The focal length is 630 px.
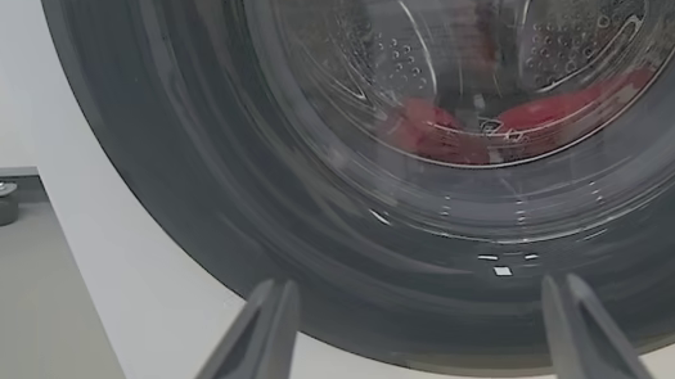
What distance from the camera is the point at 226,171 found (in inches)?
13.91

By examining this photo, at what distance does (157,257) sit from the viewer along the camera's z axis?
41.1 centimetres

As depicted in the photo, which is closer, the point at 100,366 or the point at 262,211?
the point at 262,211

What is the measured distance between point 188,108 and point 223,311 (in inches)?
6.00

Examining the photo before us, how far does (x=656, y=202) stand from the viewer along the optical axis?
13.84 inches

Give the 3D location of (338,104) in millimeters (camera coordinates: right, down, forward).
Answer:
(1, -51, 386)

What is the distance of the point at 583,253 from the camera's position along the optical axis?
1.205ft

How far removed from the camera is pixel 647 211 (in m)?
0.354

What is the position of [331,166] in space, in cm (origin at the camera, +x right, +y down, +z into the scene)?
(-0.3, -1.3, 38.2)

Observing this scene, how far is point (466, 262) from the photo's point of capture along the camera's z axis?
1.235 ft

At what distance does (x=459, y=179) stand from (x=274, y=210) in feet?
0.412

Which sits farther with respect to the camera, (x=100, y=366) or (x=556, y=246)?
(x=100, y=366)

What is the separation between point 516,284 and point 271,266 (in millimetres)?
145

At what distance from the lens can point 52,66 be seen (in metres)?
0.345

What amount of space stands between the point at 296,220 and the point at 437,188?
0.097 m

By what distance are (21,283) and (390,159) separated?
2.302 feet

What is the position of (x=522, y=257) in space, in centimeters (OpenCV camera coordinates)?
(11.3, 4.2, 37.9)

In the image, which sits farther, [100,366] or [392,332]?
[100,366]

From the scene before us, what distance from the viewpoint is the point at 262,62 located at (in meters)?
0.359

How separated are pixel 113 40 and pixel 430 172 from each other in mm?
202

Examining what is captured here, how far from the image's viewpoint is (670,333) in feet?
1.185
